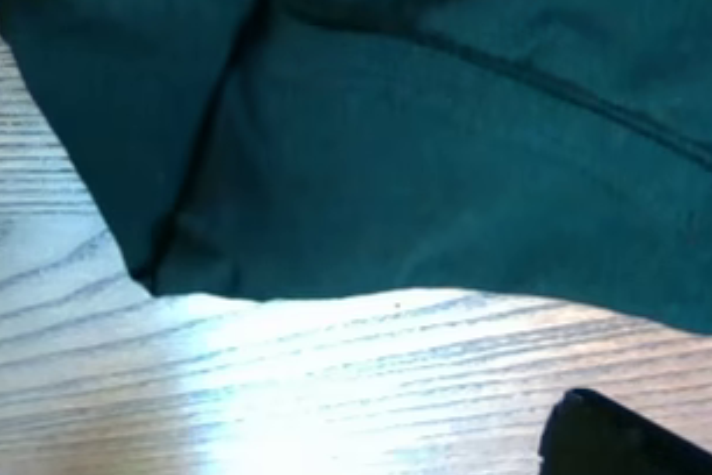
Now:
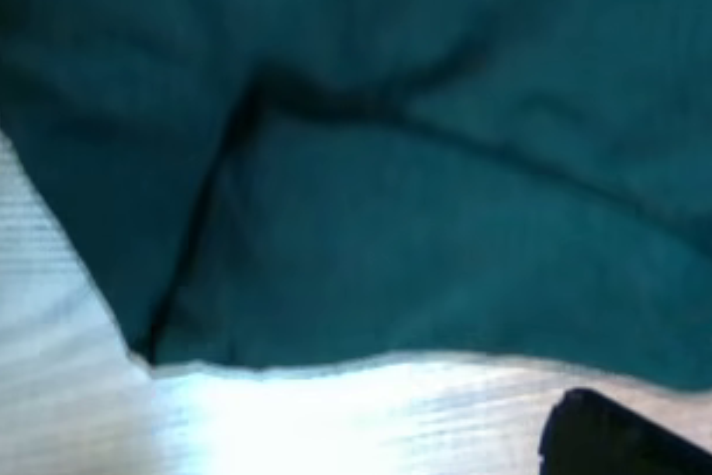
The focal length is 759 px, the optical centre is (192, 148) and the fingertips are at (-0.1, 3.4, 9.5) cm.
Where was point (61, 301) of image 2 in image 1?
[85, 243]
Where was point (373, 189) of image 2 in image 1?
[383, 106]
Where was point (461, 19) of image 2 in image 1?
out of view
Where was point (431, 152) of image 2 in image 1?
[445, 67]
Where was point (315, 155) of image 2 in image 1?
[325, 68]
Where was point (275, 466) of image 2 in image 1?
[285, 400]
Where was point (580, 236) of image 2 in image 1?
[598, 161]
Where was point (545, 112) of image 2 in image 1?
[566, 28]
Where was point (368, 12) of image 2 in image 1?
out of view
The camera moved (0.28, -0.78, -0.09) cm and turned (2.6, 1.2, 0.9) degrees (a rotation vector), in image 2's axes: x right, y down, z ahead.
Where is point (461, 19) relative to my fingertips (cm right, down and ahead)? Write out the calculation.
Same point in image 1: out of view, so can't triangulate
Depth ≈ 16.3 cm
Right of the camera = (x - centre x) * depth / focal length = (461 - 192) * 16.3 / 759 = 5.8 cm
Down from the camera = (y - centre y) * depth / focal length = (19 - 148) * 16.3 / 759 = -2.8 cm
From the fingertips = (right, down, depth) - fingertips = (5.8, -2.8, 16.3) - (-0.1, 3.4, 9.5) = (5.9, -6.2, 6.8) cm
Between the fingers? no
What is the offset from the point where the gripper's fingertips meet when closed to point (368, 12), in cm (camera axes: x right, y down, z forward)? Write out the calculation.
Same point in image 1: out of view, so can't triangulate
Depth ≈ 16.0 cm
Right of the camera = (x - centre x) * depth / focal length = (368 - 192) * 16.0 / 759 = 3.7 cm
Down from the camera = (y - centre y) * depth / focal length = (12 - 148) * 16.0 / 759 = -2.9 cm
From the fingertips = (right, down, depth) - fingertips = (3.7, -2.9, 16.0) - (-0.1, 3.4, 9.5) = (3.8, -6.3, 6.5) cm
Between the fingers? no
